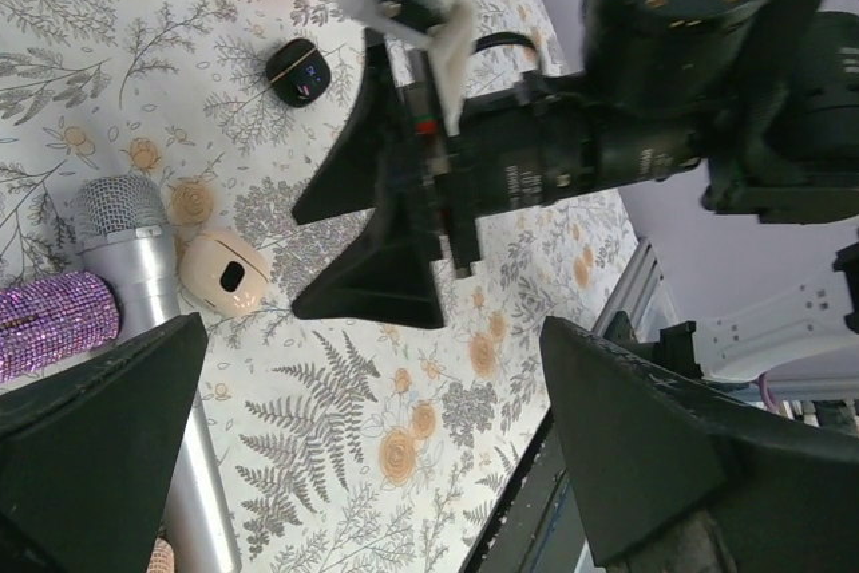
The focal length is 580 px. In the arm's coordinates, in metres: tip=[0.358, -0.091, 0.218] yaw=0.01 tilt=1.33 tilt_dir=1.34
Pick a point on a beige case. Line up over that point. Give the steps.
Beige case: pixel (225, 275)
Where the gripper would land: (86, 395)
Offset right in the picture ≈ 0.057 m
Offset up in the picture ≈ 0.071 m
Picture right, in the arm's axes = (cos(yaw), sin(yaw)) = (cos(0.01), sin(0.01)) = (1.000, 0.010)
Picture up, in the arm's axes = (-sin(yaw), cos(yaw)) = (-0.010, 1.000)
Move = offset right × picture right + offset up × picture up = 0.057 × (1.000, 0.010) + 0.071 × (-0.010, 1.000) = (0.056, 0.072) m
Goal = tip + move = (0.358, -0.091) + (0.056, 0.072) = (0.414, -0.019) m
Length of the move = √(0.056² + 0.072²) = 0.091 m
Lined up before the move (within 0.02 m)? 0.091 ≥ 0.02, so no
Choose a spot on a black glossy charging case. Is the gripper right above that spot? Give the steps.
Black glossy charging case: pixel (296, 71)
Where the gripper would land: (86, 395)
Offset right in the picture ≈ 0.094 m
Offset up in the picture ≈ 0.232 m
Picture right, in the arm's axes = (cos(yaw), sin(yaw)) = (cos(0.01), sin(0.01)) = (1.000, 0.010)
Picture up, in the arm's axes = (-sin(yaw), cos(yaw)) = (-0.010, 1.000)
Move = offset right × picture right + offset up × picture up = 0.094 × (1.000, 0.010) + 0.232 × (-0.010, 1.000) = (0.092, 0.233) m
Goal = tip + move = (0.358, -0.091) + (0.092, 0.233) = (0.450, 0.142) m
Length of the move = √(0.092² + 0.233²) = 0.251 m
Lined up (within 0.02 m)? 0.251 ≥ 0.02, so no
